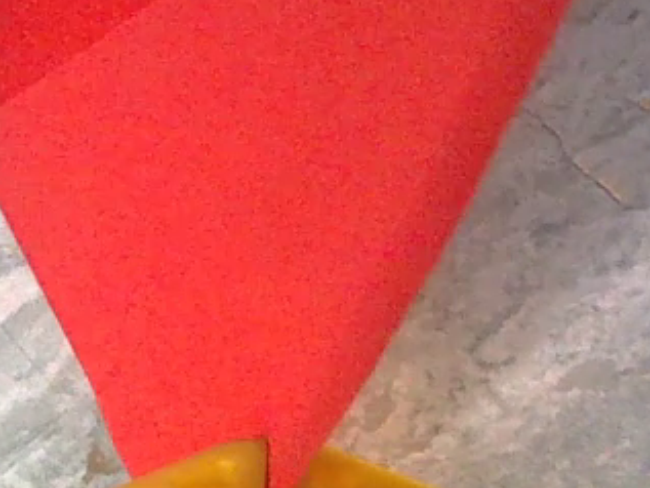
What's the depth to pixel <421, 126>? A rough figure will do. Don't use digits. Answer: Ten centimetres
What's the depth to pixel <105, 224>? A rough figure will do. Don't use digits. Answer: Ten centimetres
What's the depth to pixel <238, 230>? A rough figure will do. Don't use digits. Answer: Ten centimetres
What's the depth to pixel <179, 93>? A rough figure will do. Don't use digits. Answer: Ten centimetres
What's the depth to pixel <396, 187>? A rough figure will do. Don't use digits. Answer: Ten centimetres
